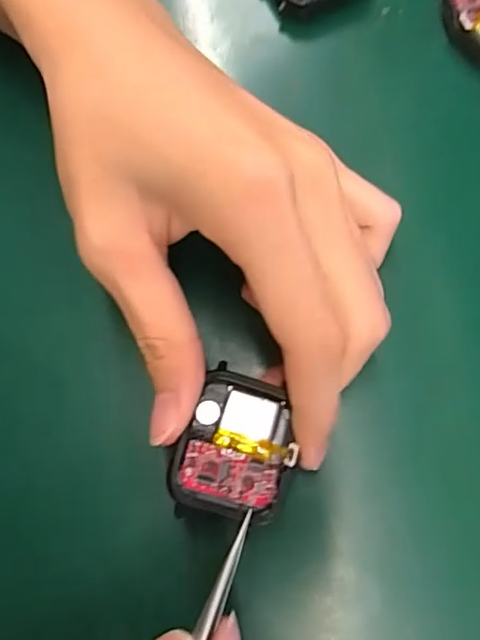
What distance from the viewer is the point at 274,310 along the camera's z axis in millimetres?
153

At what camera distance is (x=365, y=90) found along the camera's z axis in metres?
0.255

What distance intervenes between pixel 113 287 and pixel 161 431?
46 millimetres

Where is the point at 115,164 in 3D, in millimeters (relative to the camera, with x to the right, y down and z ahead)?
(-36, -47, 162)

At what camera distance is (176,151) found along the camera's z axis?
151 millimetres

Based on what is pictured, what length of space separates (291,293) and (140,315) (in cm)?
4.9

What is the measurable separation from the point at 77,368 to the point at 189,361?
0.066m

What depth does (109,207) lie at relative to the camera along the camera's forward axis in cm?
16.5

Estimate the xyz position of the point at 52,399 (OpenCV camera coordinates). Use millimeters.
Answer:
(-71, 30, 212)

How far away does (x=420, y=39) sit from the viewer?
9.57 inches

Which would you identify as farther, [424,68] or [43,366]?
[424,68]

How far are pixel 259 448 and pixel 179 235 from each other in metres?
0.073

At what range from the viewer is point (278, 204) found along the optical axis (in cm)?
14.3

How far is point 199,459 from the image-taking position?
173mm

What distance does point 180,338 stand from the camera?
16.9 centimetres

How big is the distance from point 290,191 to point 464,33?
150 millimetres

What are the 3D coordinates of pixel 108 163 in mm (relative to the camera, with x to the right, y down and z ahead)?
(-39, -47, 163)

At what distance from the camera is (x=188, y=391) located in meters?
0.168
